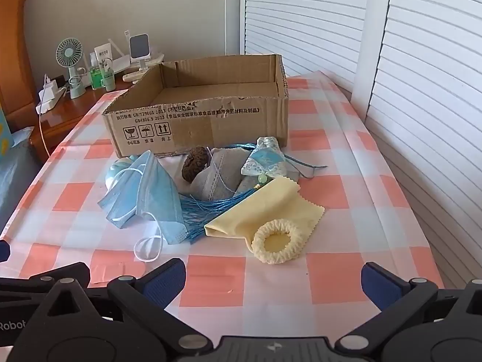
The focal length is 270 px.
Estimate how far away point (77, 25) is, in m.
0.671
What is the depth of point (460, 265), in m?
0.382
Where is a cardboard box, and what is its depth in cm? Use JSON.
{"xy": [182, 105], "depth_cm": 31.3}
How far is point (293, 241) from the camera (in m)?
0.245
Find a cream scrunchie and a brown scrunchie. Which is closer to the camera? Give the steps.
Cream scrunchie: at (292, 249), depth ≈ 24.2 cm
Brown scrunchie: at (196, 160), depth ≈ 30.5 cm
Comparison: 24.2 < 30.5
Answer: cream scrunchie
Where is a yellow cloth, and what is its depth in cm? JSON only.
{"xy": [278, 200], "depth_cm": 26.9}
